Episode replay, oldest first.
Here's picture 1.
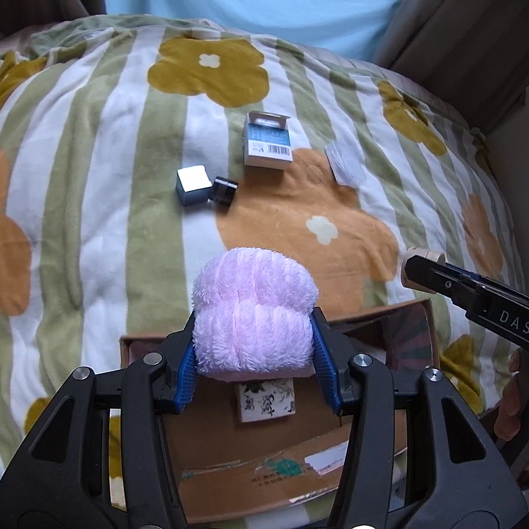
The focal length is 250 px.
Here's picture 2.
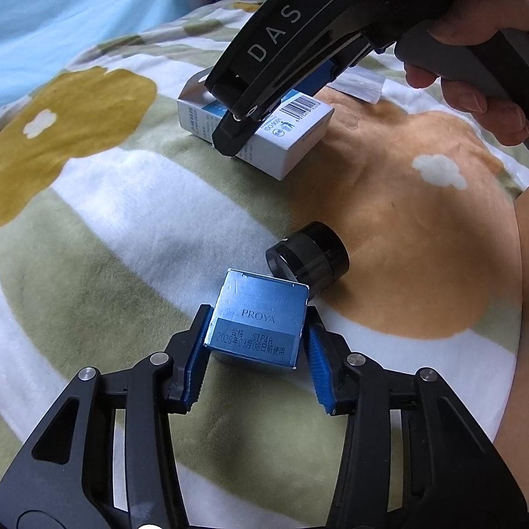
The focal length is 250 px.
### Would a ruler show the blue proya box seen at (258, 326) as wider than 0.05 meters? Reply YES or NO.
NO

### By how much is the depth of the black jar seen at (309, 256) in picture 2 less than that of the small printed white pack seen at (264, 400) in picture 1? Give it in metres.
0.115 meters

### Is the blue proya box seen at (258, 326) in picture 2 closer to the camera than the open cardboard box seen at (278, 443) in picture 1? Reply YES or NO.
YES

